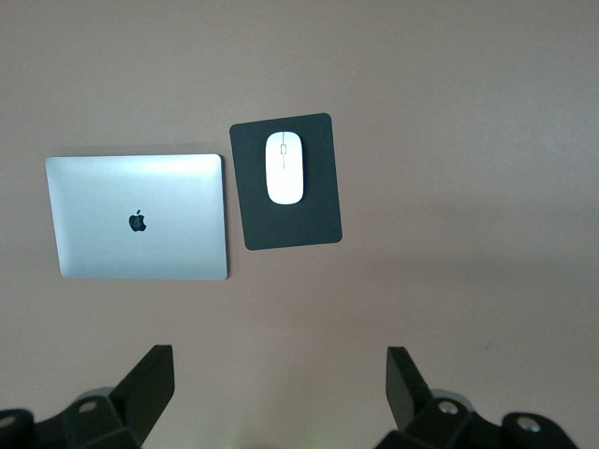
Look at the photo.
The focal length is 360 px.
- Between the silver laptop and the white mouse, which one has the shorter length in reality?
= white mouse
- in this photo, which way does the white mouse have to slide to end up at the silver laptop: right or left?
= left
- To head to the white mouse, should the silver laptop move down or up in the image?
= up
